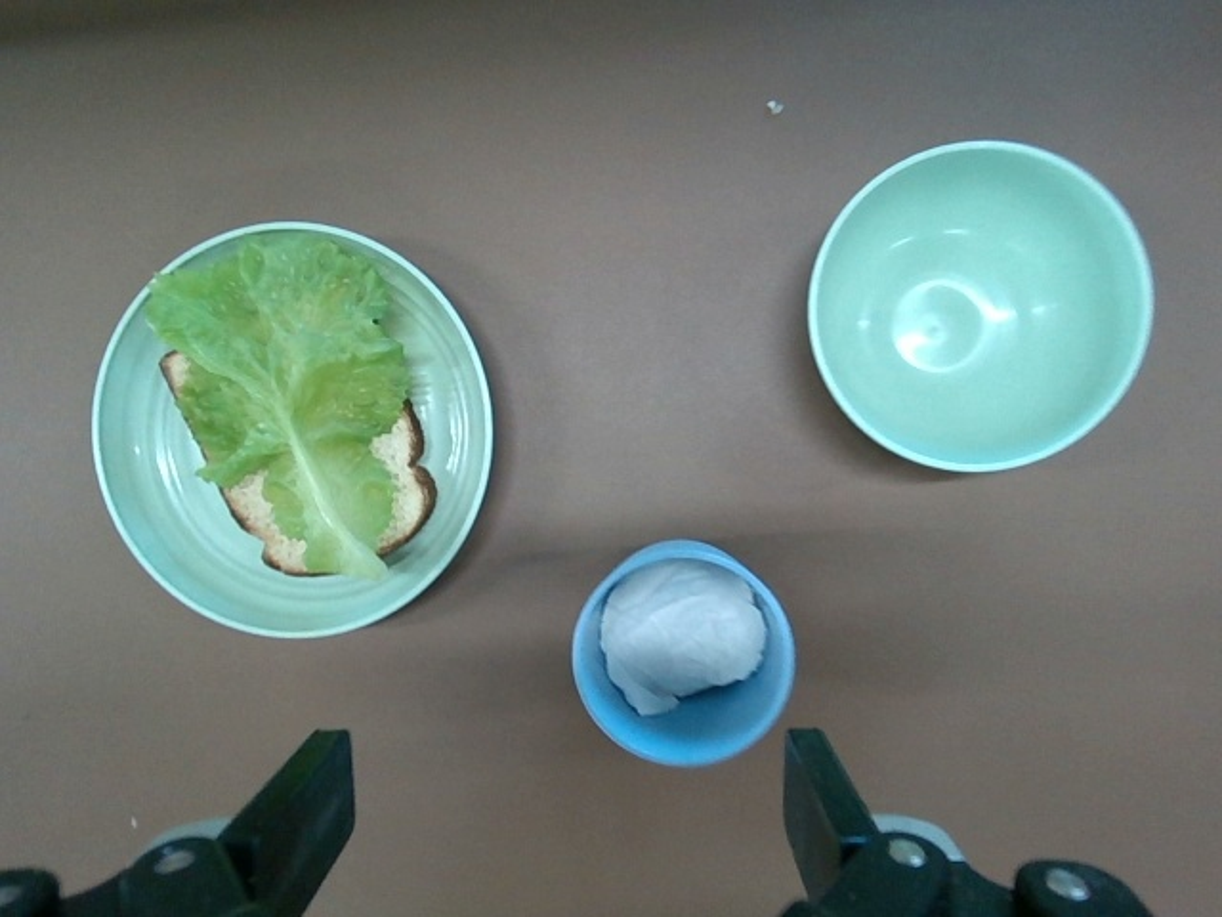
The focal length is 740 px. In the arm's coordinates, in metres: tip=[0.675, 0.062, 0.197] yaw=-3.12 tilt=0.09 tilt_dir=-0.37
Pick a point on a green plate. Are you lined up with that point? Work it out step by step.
Green plate: at (172, 516)
Going straight down, the gripper lands at: (622, 589)
Gap right in the image ~ -0.228 m
Gap up in the image ~ 0.030 m
Image right, in the arm's axes = (cos(yaw), sin(yaw)) = (cos(-3.12), sin(-3.12)) = (-1.000, -0.022)
Image up, in the arm's axes = (-sin(yaw), cos(yaw)) = (0.022, -1.000)
Move = gap right * image right + gap up * image up = -0.228 * (-1.000, -0.022) + 0.030 * (0.022, -1.000) = (0.229, -0.025) m
New position = tip + move = (0.675, 0.062) + (0.229, -0.025) = (0.904, 0.037) m
Length of the move = sqrt(0.229**2 + (-0.025)**2) = 0.230 m
Lined up (within 0.02 m)? 0.230 >= 0.02, so no
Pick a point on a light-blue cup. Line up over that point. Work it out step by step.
Light-blue cup: at (715, 725)
Going straight down, the gripper lands at: (622, 589)
Gap right in the image ~ 0.038 m
Gap up in the image ~ -0.047 m
Image right, in the arm's axes = (cos(yaw), sin(yaw)) = (cos(-3.12), sin(-3.12)) = (-1.000, -0.022)
Image up, in the arm's axes = (-sin(yaw), cos(yaw)) = (0.022, -1.000)
Move = gap right * image right + gap up * image up = 0.038 * (-1.000, -0.022) + (-0.047) * (0.022, -1.000) = (-0.039, 0.046) m
New position = tip + move = (0.675, 0.062) + (-0.039, 0.046) = (0.636, 0.108) m
Length of the move = sqrt((-0.039)**2 + 0.046**2) = 0.060 m
Lined up to begin with (within 0.02 m)? 0.060 >= 0.02, so no
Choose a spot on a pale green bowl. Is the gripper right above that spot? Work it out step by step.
Pale green bowl: at (982, 287)
Going straight down, the gripper lands at: (622, 589)
Gap right in the image ~ 0.166 m
Gap up in the image ~ 0.131 m
Image right, in the arm's axes = (cos(yaw), sin(yaw)) = (cos(-3.12), sin(-3.12)) = (-1.000, -0.022)
Image up, in the arm's axes = (-sin(yaw), cos(yaw)) = (0.022, -1.000)
Move = gap right * image right + gap up * image up = 0.166 * (-1.000, -0.022) + 0.131 * (0.022, -1.000) = (-0.163, -0.135) m
New position = tip + move = (0.675, 0.062) + (-0.163, -0.135) = (0.512, -0.073) m
Length of the move = sqrt((-0.163)**2 + (-0.135)**2) = 0.212 m
Lined up (within 0.02 m)? 0.212 >= 0.02, so no
